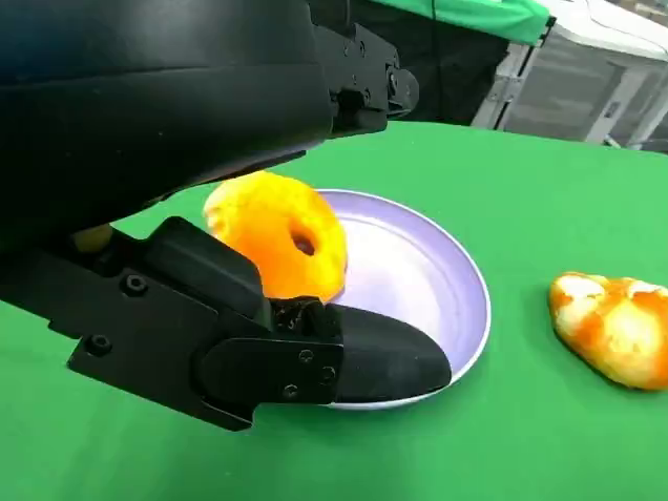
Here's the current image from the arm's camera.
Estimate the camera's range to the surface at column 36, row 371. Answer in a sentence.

Looking through the camera, the surface at column 36, row 371 is about 23.8 cm away.

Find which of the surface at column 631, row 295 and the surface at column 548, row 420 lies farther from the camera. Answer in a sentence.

Of the surface at column 631, row 295 and the surface at column 548, row 420, the more remote from the camera is the surface at column 631, row 295.

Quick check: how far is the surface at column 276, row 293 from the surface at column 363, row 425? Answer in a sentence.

distance from the surface at column 276, row 293 to the surface at column 363, row 425 is roughly 9.4 cm

